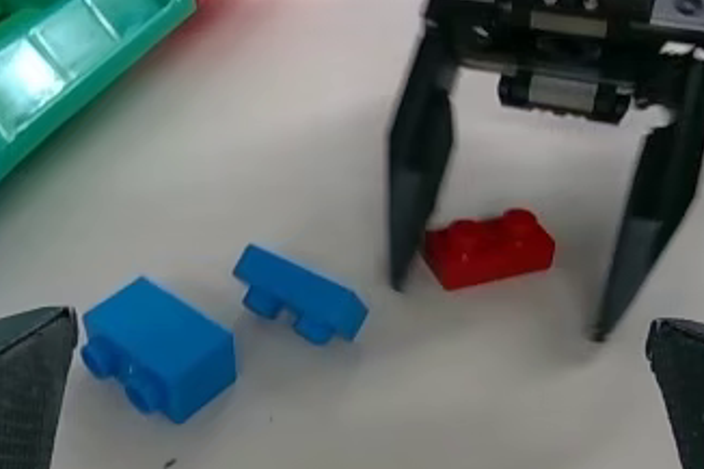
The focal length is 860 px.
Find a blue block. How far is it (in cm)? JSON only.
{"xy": [171, 359], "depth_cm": 18.7}
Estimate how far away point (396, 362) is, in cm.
20.5
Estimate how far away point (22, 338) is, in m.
0.086
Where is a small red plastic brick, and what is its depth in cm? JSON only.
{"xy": [469, 253], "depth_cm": 21.8}
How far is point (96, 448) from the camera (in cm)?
18.7
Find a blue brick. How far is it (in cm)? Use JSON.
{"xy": [327, 307], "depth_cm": 20.2}
